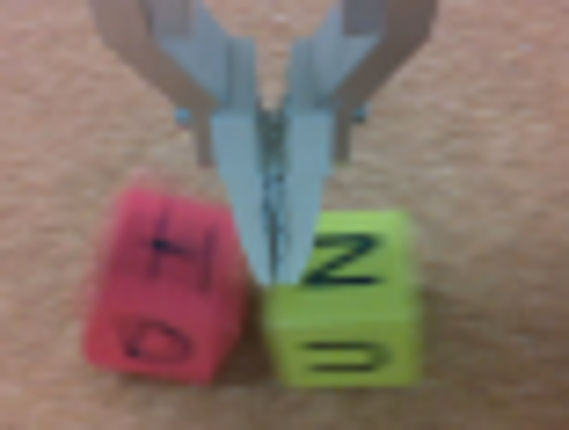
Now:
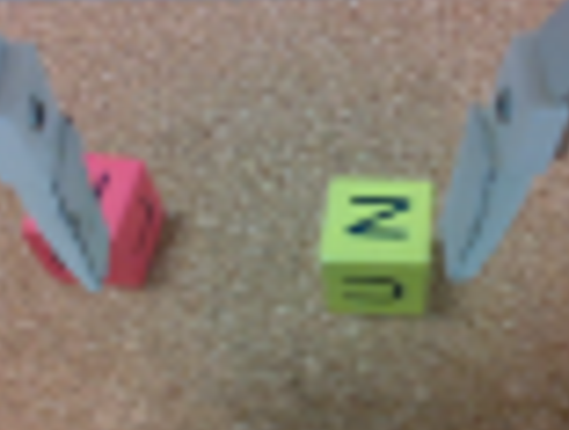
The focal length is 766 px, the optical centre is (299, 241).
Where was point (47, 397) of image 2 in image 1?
out of view
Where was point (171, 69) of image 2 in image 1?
[73, 103]
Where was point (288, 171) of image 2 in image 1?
hidden
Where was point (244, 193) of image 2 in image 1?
hidden
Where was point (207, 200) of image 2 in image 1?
hidden
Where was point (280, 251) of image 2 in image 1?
hidden
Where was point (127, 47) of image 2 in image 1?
[20, 82]
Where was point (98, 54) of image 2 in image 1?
out of view
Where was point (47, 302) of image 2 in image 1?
out of view
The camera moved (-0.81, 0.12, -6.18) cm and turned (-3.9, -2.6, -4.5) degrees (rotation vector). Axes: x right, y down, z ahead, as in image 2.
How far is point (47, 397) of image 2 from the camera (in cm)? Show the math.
Match in image 1: out of view, so can't triangulate
Depth by eye ≈ 26.6 cm
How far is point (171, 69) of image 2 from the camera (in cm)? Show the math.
Match in image 1: (73, 103)
Lens distortion: small
Corrected for the turn = (73, 103) rotated by (3.9, 2.6, 4.5) degrees = (121, 34)
Parallax in x = 121 − 171 = -50 px
Pixels from centre = 121 − 299 = -178 px
Depth = (focal length × move right − pixels from centre × move ahead) / parallax = (766 × (-0.81) − (-178) × (-6.18)) / (-50) = (-620.46 − 1100.04) / (-50) = -1720.5 / (-50) = 34.4 cm
